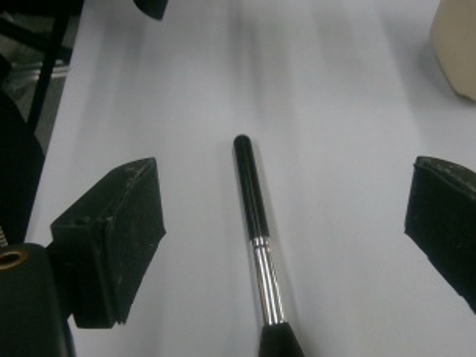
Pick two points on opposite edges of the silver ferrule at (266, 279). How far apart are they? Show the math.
Actual size ~ 4.5 cm
Edges: (258, 238), (275, 323)
Apparent size = sqrt((275 - 258)**2 + (323 - 238)**2) = 87 px
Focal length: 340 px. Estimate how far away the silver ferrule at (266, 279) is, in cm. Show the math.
Depth = focal length * actual size / apparent size = 340 * 4.5 / 87 = 17.6 cm
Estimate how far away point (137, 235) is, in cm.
8.4
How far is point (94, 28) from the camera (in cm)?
30.1
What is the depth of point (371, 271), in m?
0.185
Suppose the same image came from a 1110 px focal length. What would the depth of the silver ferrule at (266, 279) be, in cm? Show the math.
Depth = focal length * actual size / apparent size = 1110 * 4.5 / 87 = 57.4 cm
